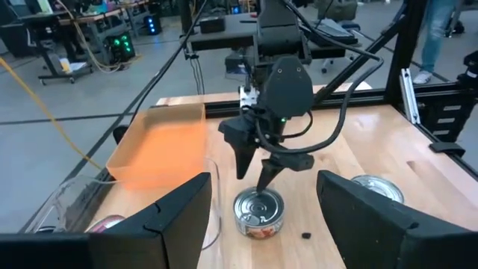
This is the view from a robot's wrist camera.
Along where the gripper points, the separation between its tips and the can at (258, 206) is 239 mm.
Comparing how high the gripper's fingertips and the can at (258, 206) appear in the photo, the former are higher.
